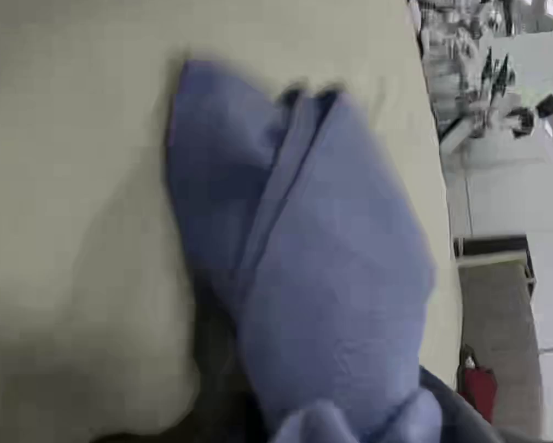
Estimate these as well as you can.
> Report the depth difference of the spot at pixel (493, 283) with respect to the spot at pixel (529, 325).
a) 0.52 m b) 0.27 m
b)
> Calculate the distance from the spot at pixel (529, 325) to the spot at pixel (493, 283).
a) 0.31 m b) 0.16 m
a)
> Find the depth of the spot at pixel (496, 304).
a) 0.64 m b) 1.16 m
b)
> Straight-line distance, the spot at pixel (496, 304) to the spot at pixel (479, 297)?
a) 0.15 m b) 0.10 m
b)
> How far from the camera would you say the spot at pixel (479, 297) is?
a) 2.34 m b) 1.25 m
b)
